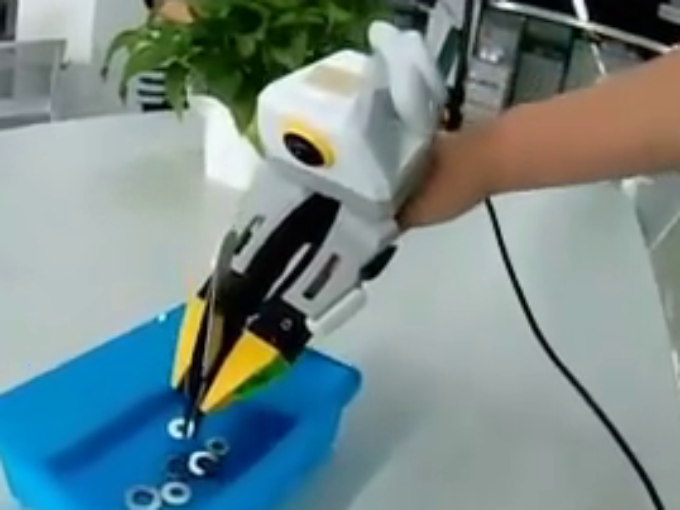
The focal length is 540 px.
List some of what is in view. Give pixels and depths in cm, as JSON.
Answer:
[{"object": "container", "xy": [51, 445], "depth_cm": 23.5}, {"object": "washers", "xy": [175, 491], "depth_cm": 24.2}]

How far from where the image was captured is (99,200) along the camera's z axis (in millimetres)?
614

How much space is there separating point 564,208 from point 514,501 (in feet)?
3.036

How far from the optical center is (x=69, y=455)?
9.57 inches

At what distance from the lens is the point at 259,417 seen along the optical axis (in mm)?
312

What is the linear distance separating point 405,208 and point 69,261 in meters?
0.333

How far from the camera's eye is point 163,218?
0.594 m

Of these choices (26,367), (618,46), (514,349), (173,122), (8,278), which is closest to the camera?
(26,367)

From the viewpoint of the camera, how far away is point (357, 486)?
0.911 ft

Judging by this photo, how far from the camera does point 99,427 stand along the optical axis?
0.265m

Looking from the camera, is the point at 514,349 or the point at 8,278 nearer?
the point at 8,278

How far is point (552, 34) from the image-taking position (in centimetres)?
565.7

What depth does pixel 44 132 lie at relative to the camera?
931 mm

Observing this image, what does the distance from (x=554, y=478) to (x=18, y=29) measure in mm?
3931

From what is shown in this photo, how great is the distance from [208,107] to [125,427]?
1.817 ft

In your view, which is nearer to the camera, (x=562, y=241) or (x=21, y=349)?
(x=21, y=349)

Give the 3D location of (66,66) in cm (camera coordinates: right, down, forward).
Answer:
(-153.9, -111.6, 265.6)

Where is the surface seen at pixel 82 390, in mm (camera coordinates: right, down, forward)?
(-135, 71, 252)
